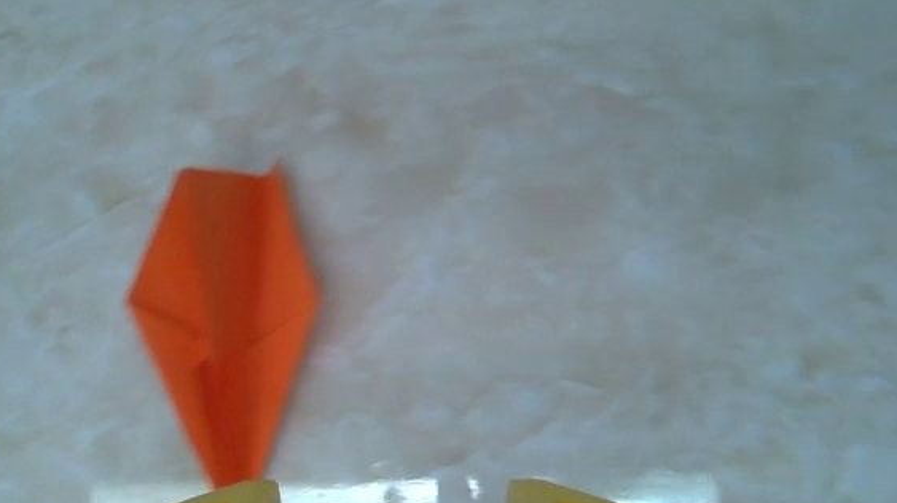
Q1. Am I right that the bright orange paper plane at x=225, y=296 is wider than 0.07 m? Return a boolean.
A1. True

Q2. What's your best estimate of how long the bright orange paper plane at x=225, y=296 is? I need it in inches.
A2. Probably 6.6 in.

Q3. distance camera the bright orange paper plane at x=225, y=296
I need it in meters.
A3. Close to 0.345 m.

